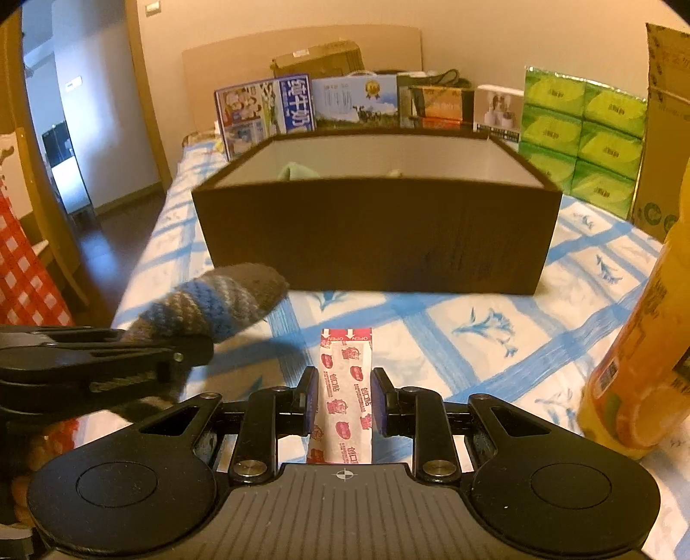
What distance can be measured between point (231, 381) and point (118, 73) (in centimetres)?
293.1

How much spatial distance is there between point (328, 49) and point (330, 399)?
1.63 meters

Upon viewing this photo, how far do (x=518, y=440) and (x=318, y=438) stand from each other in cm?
9.8

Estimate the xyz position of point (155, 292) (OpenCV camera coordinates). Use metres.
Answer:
(-0.236, -0.006, 0.351)

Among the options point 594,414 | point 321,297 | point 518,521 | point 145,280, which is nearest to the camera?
point 518,521

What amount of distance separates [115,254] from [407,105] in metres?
1.90

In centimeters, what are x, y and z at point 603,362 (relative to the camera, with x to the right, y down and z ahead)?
(18.5, 4.7, 17.2)

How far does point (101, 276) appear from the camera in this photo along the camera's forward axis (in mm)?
1488

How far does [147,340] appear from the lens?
146mm

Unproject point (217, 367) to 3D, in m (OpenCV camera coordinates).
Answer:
(-0.109, 0.060, 0.256)

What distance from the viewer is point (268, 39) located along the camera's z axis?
3.939 ft

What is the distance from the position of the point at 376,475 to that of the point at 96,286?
1.93 m

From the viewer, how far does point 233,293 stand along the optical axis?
0.19m

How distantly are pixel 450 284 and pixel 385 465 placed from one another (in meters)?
0.26

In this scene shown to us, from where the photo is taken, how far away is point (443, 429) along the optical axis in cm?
7.7

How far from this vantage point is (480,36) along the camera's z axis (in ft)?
3.43

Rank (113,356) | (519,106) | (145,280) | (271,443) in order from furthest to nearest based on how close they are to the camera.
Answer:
(519,106), (145,280), (113,356), (271,443)

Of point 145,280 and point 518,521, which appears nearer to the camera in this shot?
point 518,521

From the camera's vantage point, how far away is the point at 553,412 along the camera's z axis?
0.627ft

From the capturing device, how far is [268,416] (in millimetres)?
85

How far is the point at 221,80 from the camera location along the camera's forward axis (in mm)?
1249

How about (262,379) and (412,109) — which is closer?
(262,379)

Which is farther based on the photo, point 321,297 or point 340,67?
point 340,67
